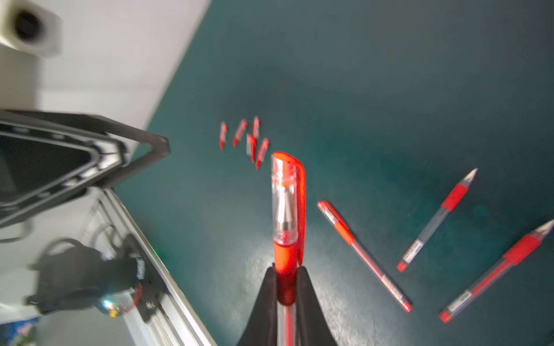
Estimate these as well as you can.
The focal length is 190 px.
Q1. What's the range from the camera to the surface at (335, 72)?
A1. 34.7 centimeters

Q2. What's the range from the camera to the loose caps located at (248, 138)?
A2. 39.3 centimeters

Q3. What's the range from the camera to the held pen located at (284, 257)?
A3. 8.2 centimeters

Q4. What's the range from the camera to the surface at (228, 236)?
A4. 35.2 centimeters

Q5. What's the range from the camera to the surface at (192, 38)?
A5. 61.6 centimeters

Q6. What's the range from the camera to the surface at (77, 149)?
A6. 12.2 centimeters

